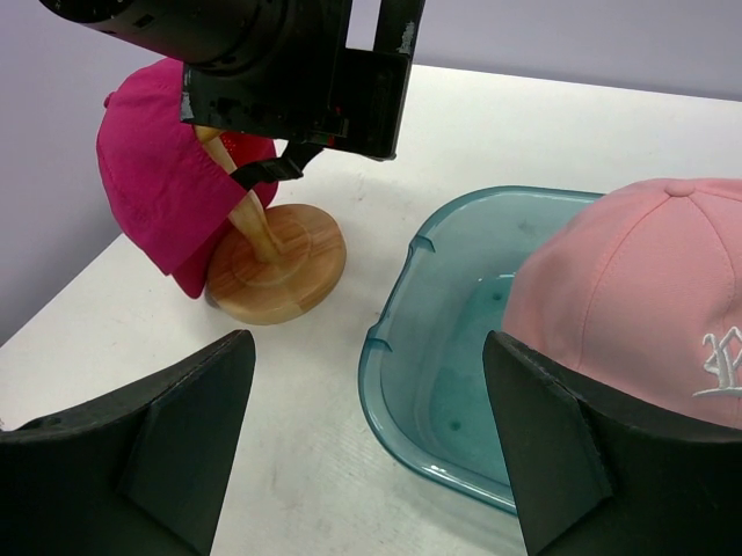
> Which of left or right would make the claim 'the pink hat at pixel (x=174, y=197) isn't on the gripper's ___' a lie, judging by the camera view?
left
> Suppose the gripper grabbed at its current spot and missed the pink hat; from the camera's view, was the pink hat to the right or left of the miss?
left
